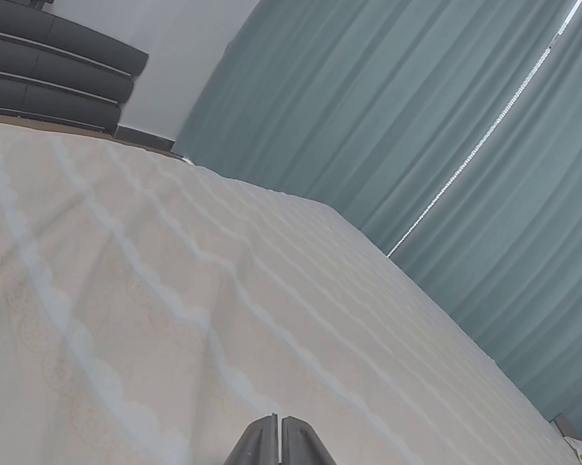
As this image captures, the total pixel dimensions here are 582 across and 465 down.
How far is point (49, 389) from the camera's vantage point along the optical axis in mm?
87

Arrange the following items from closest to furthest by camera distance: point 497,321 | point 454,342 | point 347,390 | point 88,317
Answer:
point 88,317
point 347,390
point 454,342
point 497,321

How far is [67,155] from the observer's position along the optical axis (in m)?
0.259

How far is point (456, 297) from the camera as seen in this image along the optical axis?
3.966ft

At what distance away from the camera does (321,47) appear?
4.972 feet

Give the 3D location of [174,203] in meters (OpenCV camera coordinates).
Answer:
(-0.137, -0.037, 0.321)

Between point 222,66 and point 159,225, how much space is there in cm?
197.0

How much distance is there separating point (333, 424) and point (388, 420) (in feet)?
0.262

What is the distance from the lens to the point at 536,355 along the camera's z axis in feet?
3.338

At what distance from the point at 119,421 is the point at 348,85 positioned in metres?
1.661

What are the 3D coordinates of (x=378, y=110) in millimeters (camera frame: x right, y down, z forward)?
(441, -631, 1385)

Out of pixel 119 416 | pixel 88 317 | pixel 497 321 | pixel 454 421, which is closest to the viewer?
pixel 119 416

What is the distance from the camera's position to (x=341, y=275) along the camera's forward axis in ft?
1.632

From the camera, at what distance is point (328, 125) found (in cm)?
150.4

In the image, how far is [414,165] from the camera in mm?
1309

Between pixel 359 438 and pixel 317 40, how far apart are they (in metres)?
1.866

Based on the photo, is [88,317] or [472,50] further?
[472,50]

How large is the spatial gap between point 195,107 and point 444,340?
2066mm

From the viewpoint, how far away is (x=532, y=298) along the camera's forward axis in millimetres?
1051

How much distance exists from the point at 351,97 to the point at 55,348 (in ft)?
5.280

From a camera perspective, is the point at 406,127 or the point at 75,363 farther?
the point at 406,127

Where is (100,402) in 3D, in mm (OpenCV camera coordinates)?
(-89, 75, 98)

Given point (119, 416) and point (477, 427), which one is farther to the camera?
point (477, 427)
